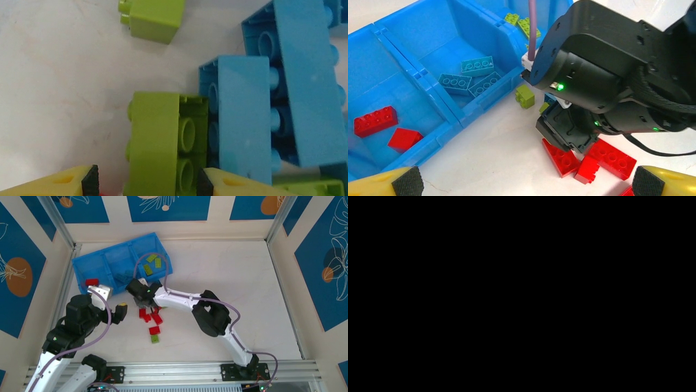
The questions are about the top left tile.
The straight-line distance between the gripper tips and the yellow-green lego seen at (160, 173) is 5 mm.
